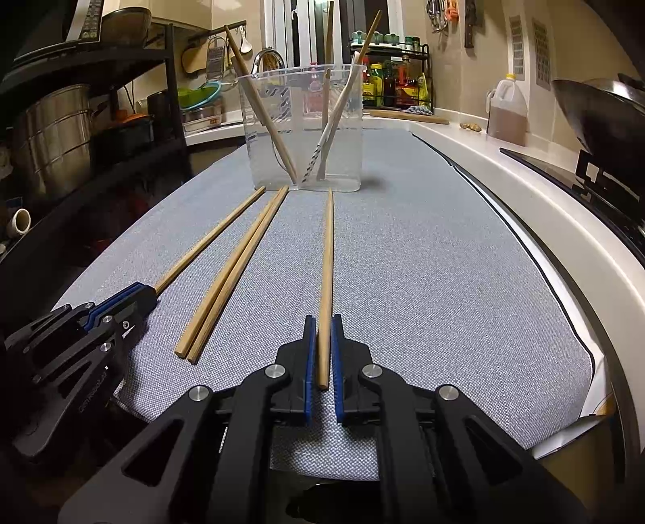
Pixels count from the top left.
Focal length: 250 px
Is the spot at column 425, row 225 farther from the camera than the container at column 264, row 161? No
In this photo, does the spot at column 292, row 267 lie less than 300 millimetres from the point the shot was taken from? Yes
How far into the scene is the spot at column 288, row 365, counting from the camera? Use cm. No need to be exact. 9 centimetres
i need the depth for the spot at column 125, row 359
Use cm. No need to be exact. 11 centimetres
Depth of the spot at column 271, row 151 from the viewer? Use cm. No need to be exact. 28 centimetres
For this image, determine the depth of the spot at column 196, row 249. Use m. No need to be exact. 0.20 metres
